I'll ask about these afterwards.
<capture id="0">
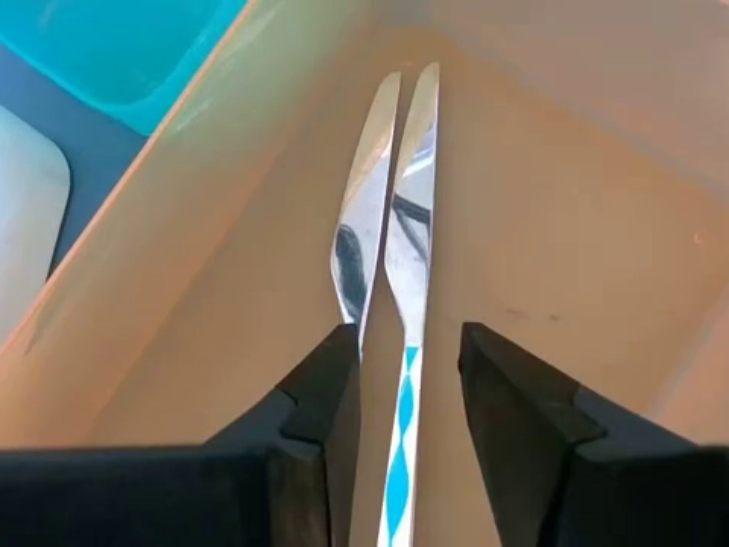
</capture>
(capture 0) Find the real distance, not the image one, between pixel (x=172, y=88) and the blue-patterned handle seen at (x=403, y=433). 16.9 centimetres
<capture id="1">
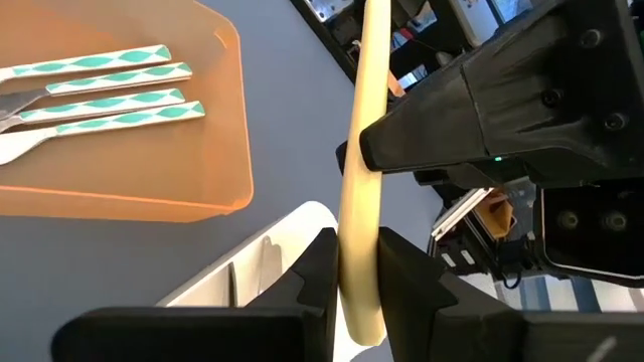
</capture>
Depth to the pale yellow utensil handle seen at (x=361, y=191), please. 10.6 centimetres
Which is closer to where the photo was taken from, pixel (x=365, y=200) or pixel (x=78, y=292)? pixel (x=365, y=200)
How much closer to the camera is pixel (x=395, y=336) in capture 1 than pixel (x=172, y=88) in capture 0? 12.6 centimetres
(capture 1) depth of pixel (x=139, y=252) 24.4 centimetres
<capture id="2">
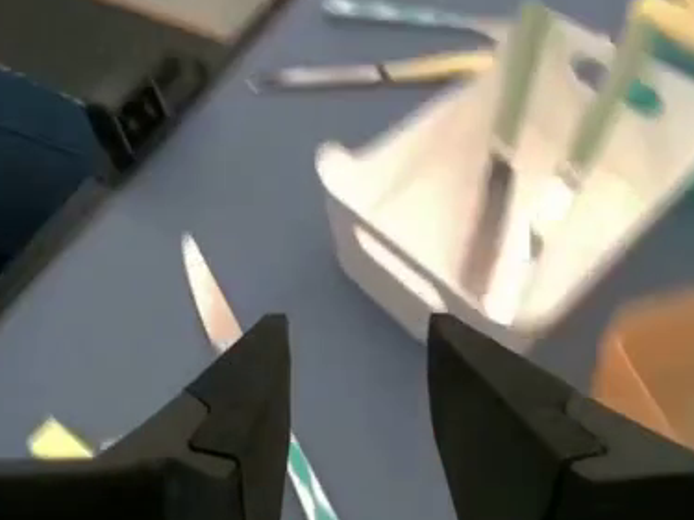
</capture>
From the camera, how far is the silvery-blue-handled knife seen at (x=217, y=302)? 34.6 centimetres
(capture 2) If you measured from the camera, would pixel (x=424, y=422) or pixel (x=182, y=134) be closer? pixel (x=424, y=422)
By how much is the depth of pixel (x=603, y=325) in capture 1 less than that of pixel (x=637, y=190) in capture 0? 14.7 centimetres
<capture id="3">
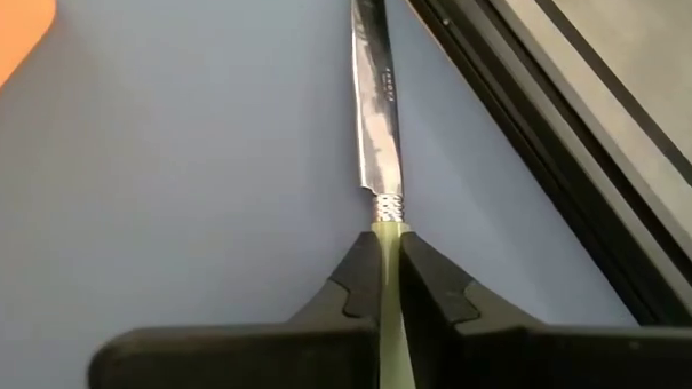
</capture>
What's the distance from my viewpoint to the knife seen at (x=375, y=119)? 11.7 centimetres
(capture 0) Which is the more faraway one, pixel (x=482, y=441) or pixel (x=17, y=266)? pixel (x=17, y=266)
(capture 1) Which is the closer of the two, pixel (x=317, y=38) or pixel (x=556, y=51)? pixel (x=556, y=51)
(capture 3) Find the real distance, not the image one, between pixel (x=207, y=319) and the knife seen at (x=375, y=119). 7.5 centimetres
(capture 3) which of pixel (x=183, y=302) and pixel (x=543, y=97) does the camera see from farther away pixel (x=543, y=97)
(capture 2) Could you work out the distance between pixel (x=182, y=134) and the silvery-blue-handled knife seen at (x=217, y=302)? 14.7 centimetres
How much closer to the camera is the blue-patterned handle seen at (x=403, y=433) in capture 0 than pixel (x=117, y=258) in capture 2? 18.8 centimetres
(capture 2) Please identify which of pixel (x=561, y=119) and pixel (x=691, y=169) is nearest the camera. pixel (x=691, y=169)
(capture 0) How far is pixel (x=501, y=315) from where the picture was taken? 18.2 centimetres
